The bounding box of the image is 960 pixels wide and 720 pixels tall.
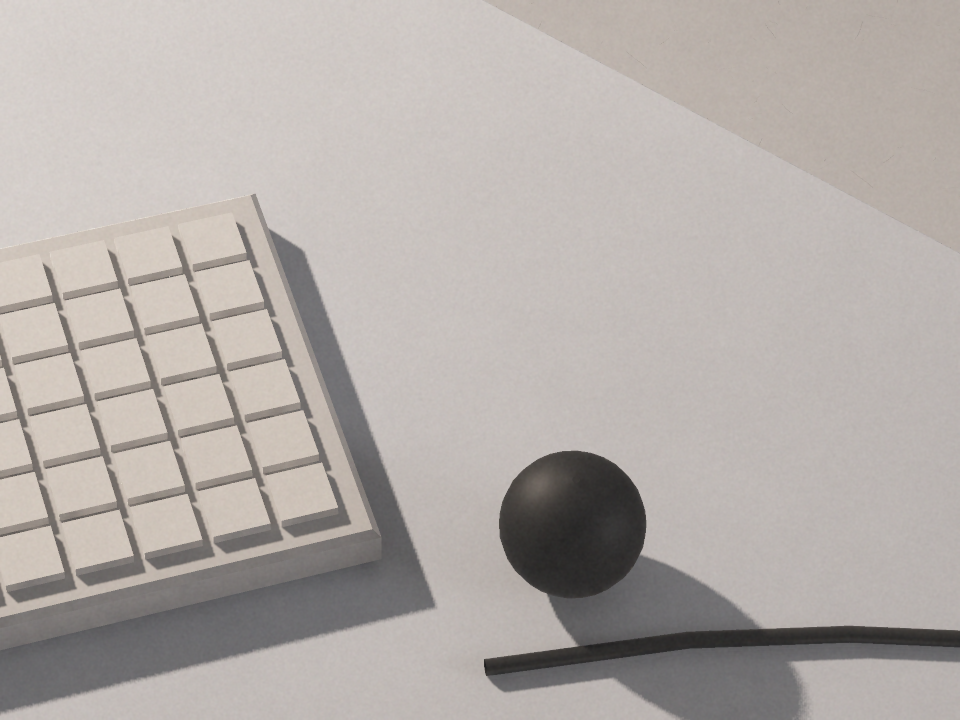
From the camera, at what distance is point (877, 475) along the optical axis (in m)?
1.008

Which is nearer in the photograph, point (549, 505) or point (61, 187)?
point (549, 505)

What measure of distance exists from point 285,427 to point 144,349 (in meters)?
0.050

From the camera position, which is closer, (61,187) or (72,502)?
(72,502)

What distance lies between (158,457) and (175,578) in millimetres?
39

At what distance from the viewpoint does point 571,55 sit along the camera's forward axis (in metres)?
1.108

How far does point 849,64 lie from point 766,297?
48.54 inches

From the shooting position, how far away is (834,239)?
41.85 inches

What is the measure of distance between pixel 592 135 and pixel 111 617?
0.227 m

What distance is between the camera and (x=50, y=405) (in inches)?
39.20

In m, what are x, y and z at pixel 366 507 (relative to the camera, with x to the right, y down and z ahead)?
(-0.031, 0.040, 0.980)

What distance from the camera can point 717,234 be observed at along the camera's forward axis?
41.85 inches

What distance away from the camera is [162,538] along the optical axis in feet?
3.172

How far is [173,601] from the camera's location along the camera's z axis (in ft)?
3.176

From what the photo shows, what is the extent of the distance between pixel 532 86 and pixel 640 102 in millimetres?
33

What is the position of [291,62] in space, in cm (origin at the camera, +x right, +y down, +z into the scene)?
(-5.8, -9.1, 110.3)

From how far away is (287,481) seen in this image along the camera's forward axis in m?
0.980

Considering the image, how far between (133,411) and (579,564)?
13.5cm

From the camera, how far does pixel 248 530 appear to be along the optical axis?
970mm

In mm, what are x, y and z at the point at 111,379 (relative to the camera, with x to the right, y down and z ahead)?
(-103, 5, 1001)
